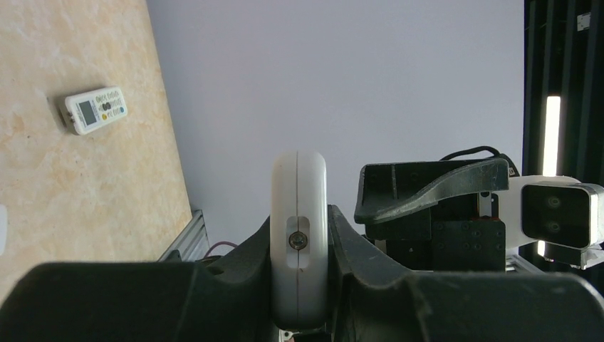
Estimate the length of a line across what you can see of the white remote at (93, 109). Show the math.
Real span ≈ 4.8 cm
Endpoints: (88, 92), (99, 127)
Span in the image = √((99 - 88)² + (127 - 92)²) = 37 px
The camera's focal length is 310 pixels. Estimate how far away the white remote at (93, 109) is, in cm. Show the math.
Depth = focal length × real span / span in the image = 310 × 4.8 / 37 = 40.2 cm
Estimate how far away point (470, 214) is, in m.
0.235
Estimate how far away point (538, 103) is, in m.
2.165
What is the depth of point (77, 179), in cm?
40.2
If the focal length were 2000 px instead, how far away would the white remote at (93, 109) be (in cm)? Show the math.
Depth = focal length × real span / span in the image = 2000 × 4.8 / 37 = 259.5 cm
